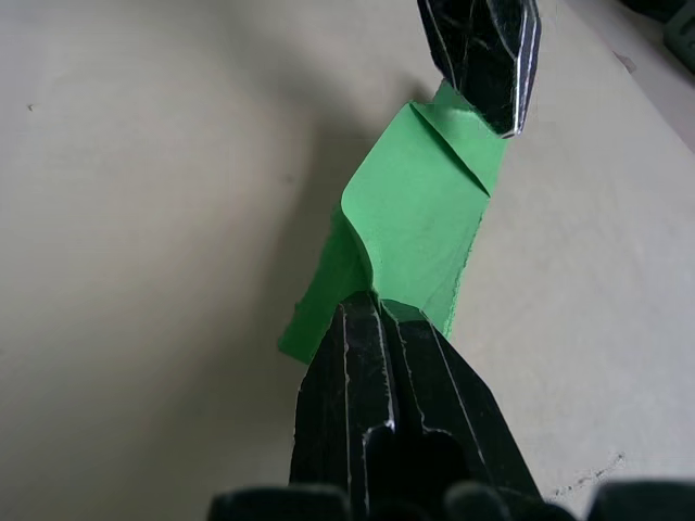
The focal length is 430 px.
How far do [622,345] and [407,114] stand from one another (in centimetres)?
11.5

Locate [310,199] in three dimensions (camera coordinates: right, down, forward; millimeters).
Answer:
(-12, -18, 130)

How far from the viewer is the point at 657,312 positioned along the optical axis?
0.567 ft

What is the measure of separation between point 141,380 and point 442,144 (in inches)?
4.74

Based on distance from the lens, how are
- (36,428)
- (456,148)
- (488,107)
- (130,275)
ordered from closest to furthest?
(36,428) < (130,275) < (488,107) < (456,148)

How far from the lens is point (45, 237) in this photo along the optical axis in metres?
0.091

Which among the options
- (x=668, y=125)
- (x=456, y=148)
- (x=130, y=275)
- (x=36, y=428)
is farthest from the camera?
(x=668, y=125)

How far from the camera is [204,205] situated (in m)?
0.115

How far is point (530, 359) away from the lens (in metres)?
0.133

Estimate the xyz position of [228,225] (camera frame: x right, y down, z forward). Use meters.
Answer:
(-0.032, -0.009, 0.115)

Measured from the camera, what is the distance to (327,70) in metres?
0.177

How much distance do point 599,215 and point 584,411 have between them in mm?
103

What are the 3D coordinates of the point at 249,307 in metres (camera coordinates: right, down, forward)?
(-0.024, 0.012, 0.104)

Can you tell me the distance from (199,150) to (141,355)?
0.065 meters

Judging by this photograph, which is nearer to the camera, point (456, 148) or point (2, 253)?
point (2, 253)

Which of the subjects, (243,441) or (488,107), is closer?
(243,441)

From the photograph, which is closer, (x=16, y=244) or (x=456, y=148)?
(x=16, y=244)

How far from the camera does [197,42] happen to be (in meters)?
0.151

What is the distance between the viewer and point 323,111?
15.9 centimetres

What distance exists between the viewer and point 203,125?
0.132 meters

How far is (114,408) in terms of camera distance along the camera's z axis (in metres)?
0.079
